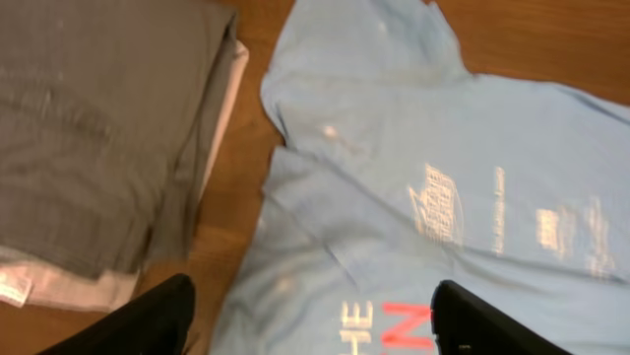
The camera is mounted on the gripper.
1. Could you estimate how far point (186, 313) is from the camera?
9.0 centimetres, roughly.
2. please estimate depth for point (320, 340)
Somewhere near 34.0 centimetres.
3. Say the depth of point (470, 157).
Roughly 36.4 centimetres from the viewpoint.
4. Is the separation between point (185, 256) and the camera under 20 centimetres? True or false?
False.
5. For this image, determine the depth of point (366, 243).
I'd estimate 34.9 centimetres.
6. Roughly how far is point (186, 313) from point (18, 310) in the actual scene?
Roughly 35.8 centimetres in a straight line.
